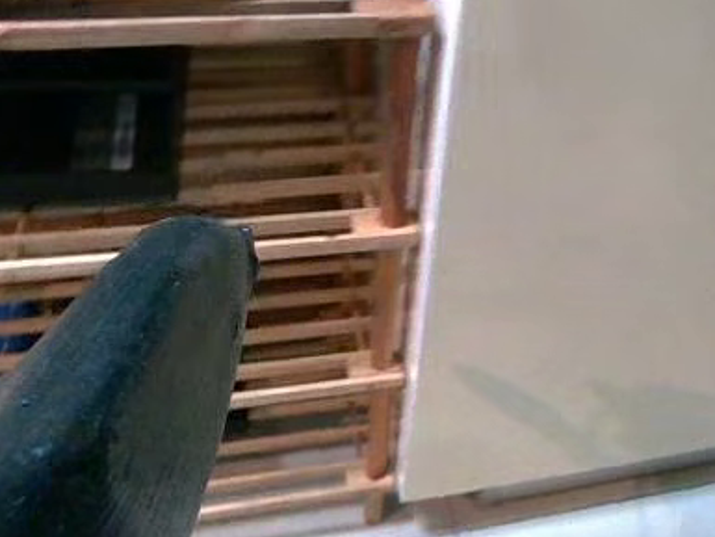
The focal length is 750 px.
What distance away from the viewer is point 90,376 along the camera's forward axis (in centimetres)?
6.6

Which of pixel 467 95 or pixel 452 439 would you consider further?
pixel 452 439

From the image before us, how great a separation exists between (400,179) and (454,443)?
326mm

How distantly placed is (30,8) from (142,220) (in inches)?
7.30

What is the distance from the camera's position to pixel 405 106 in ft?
1.618

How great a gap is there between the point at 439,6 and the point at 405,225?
0.600ft

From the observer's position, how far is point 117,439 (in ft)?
0.213

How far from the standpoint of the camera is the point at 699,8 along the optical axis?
0.427 metres

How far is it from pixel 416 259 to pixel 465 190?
0.302ft

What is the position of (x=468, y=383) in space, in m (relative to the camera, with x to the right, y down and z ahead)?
(0.103, 0.104, 0.691)

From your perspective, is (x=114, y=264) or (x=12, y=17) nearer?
(x=114, y=264)

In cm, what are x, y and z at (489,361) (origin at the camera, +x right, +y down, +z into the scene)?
(11.8, 8.2, 67.2)

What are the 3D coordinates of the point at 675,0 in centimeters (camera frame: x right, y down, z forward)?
(19.1, -16.0, 42.2)

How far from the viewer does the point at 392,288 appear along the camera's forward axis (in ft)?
2.049

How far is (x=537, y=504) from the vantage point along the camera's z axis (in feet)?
2.900

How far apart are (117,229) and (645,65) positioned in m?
0.389

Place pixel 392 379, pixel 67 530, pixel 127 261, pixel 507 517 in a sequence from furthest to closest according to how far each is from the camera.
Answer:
pixel 507 517 > pixel 392 379 > pixel 127 261 > pixel 67 530

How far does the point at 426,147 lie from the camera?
1.664 ft

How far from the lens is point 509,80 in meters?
0.452

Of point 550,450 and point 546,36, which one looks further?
point 550,450

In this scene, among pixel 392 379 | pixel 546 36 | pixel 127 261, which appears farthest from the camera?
pixel 392 379

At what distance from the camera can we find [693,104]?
1.579ft
